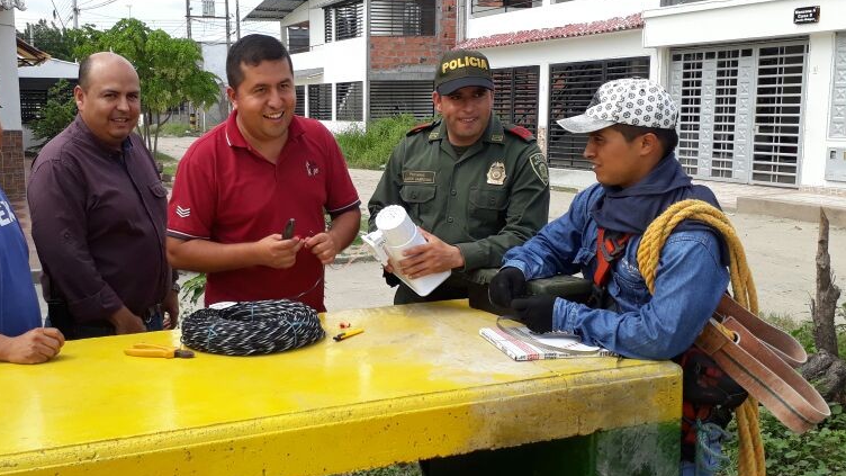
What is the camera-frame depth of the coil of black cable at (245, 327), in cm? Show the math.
Edge pixels: (181, 333), (321, 324)
True span parallel to the image plane ≈ 36.1 cm
Span in pixels = √((321 − 181)² + (333 − 324)²) = 140 px
Focal length ≈ 840 px
Depth = focal length × true span / span in pixels = 840 × 36.1 / 140 = 216.6 cm
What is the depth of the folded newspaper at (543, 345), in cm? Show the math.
Edge pixels: (483, 327), (606, 356)
True span parallel to the image plane ≈ 31.1 cm
Span in pixels = √((606 − 483)² + (356 − 327)²) = 126 px
Depth = focal length × true span / span in pixels = 840 × 31.1 / 126 = 207.3 cm
